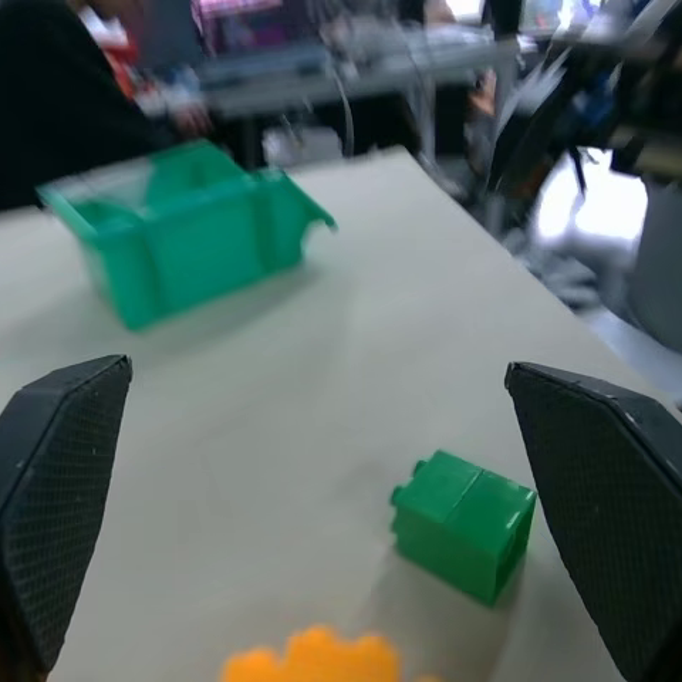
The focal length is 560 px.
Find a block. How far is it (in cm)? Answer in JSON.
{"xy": [463, 524], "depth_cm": 18.7}
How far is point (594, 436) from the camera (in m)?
0.075
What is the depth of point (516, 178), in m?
0.216
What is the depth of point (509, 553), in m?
0.188
